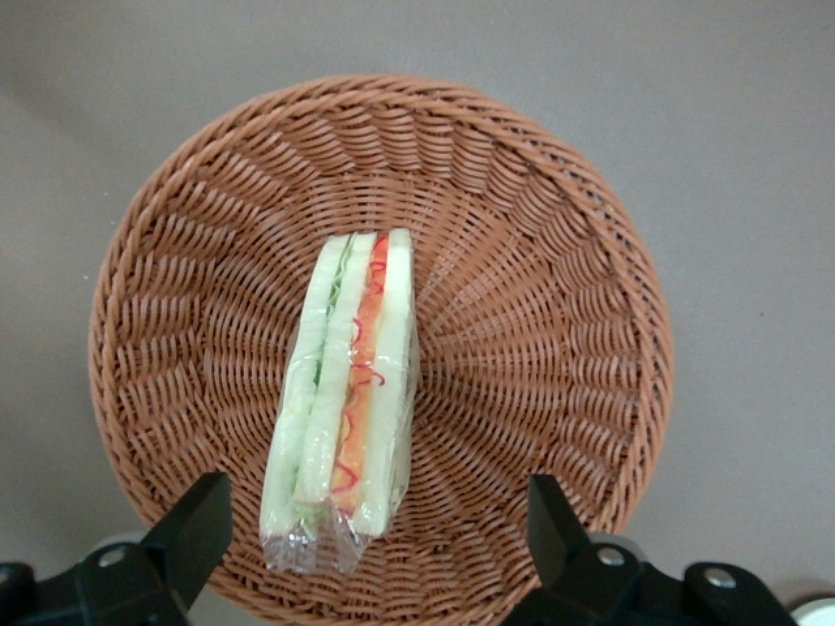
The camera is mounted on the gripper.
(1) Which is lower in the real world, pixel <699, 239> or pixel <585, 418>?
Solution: It's pixel <699, 239>.
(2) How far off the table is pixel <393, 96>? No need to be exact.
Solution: It's 6 cm up.
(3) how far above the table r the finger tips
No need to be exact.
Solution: The tips are 14 cm up.
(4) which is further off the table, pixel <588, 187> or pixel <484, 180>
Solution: It's pixel <588, 187>.
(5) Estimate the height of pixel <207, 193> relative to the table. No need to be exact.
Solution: It's 4 cm up.
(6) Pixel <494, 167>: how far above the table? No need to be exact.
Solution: Its height is 4 cm.
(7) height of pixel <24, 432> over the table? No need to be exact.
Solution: It's 0 cm up.
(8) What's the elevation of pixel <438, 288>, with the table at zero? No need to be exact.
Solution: It's 2 cm up.
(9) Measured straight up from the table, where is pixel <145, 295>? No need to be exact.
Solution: It's 4 cm up.
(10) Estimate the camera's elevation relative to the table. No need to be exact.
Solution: The camera is at 30 cm.
